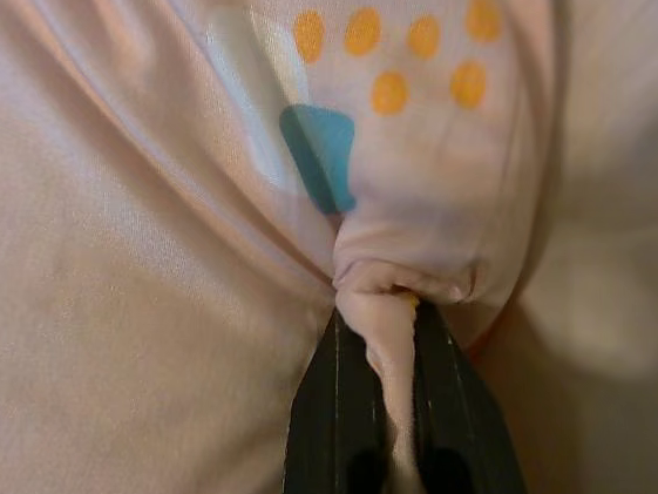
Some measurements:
Camera distance of the surface at (183, 335)?
a: 1.8cm
b: 3.9cm
c: 8.4cm
Answer:
c
How far does the camera sit from the surface at (62, 286)?
a: 14.5cm
b: 8.1cm
Answer:
b
Estimate the camera's range to the surface at (73, 329).
a: 2.5cm
b: 14.3cm
c: 4.5cm
d: 8.0cm
Answer:
d
What's the camera's distance to the surface at (47, 366)?
a: 7.8cm
b: 1.6cm
c: 3.6cm
Answer:
a
Camera-to-surface at (20, 139) range?
a: 2.1cm
b: 8.7cm
c: 3.4cm
d: 5.4cm
Answer:
b
Give the 3D distance separating the surface at (183, 335) and the surface at (73, 329). (Unit: cm)
Answer:
1.8cm
I want to know how far the surface at (138, 366) is from the camera.
a: 8.0cm
b: 5.3cm
c: 12.1cm
d: 3.5cm
Answer:
a
Can you tell how far the surface at (521, 31) is from the camera?
a: 13.1cm
b: 8.0cm
c: 21.3cm
d: 4.9cm
Answer:
b
